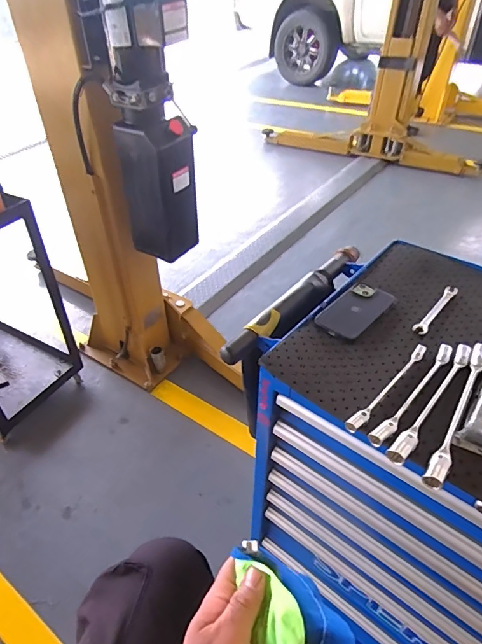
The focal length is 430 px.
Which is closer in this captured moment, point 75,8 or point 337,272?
point 337,272

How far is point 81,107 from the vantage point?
4.189 ft

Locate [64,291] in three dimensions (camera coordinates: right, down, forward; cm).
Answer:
(-97.5, -16.3, 232.0)

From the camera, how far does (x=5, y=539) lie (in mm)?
1372

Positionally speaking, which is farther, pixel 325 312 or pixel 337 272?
pixel 337 272

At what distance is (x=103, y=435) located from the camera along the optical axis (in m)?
1.72

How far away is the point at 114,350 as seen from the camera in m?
2.00

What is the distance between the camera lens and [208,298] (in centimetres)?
238.1

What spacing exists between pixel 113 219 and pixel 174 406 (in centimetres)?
81.6

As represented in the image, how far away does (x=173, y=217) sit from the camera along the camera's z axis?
1422mm

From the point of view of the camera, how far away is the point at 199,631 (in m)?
0.30

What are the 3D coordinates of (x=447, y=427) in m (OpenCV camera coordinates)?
(0.262, 0.136, 0.566)

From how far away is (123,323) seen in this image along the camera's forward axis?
1.86 metres

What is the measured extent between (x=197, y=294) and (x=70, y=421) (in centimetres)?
100.7

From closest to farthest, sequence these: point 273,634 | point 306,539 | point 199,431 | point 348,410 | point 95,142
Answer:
point 273,634 < point 348,410 < point 306,539 < point 95,142 < point 199,431

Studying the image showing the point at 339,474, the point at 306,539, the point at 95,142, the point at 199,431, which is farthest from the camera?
the point at 199,431

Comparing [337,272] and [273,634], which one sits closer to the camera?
[273,634]

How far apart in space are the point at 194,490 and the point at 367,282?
1.01 metres

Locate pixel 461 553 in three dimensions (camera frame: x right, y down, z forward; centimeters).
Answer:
(35.0, 37.1, 69.2)

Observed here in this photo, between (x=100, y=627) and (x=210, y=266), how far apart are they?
7.553 feet

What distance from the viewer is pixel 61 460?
1629 mm

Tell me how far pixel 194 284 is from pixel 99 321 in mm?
752

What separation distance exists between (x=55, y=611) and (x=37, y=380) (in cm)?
102.6
